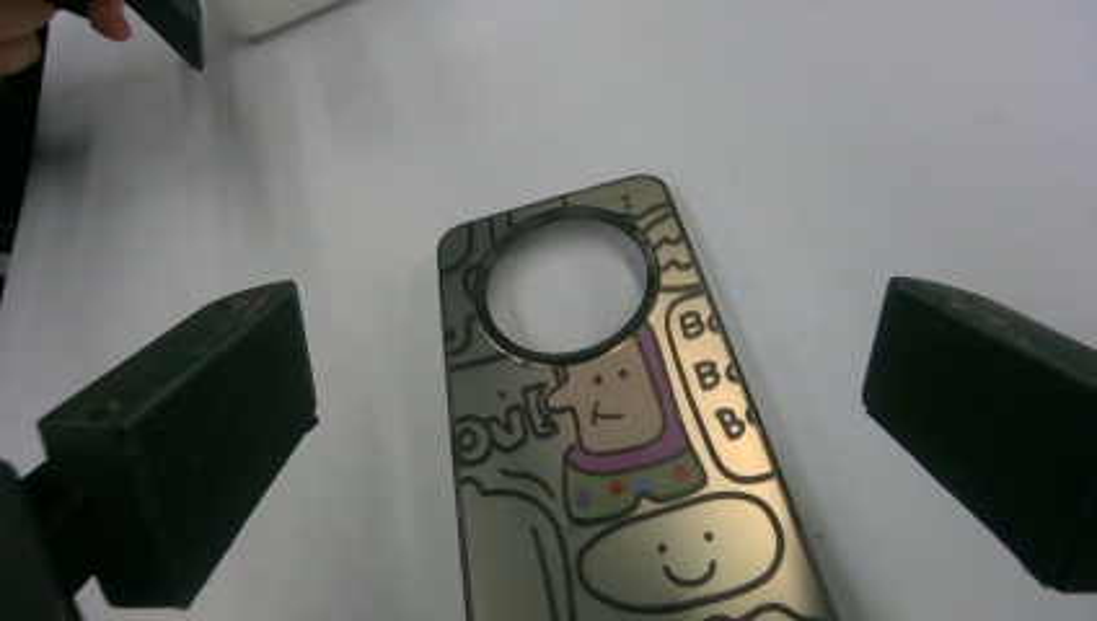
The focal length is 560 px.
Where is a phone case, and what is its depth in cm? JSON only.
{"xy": [627, 516], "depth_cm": 13.4}
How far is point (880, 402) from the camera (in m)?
0.083
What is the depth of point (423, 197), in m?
0.219
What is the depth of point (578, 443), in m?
0.145
